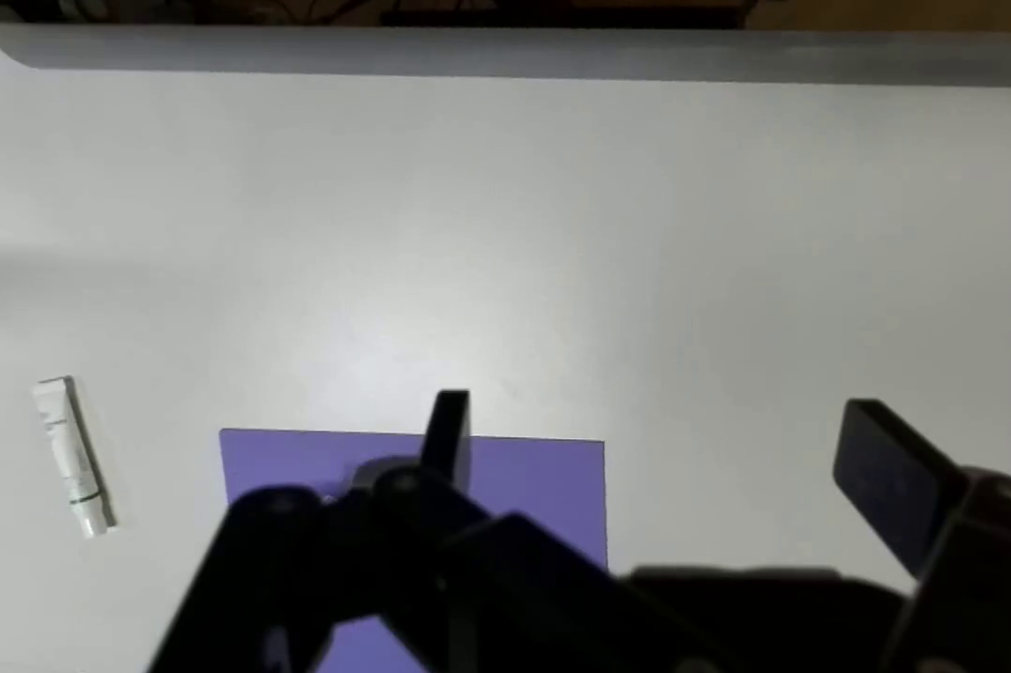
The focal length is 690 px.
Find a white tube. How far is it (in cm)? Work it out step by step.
Position in the image: (51, 391)
Endpoints: (48, 380), (94, 535)
Size in pixels = √((94 − 48)² + (535 − 380)²) = 162 px
True size ≈ 14.3 cm
Distance = focal length × true size / size in pixels = 690 × 14.3 / 162 = 60.9 cm
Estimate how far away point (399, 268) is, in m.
0.532
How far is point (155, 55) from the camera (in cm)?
52.4
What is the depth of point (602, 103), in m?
0.484
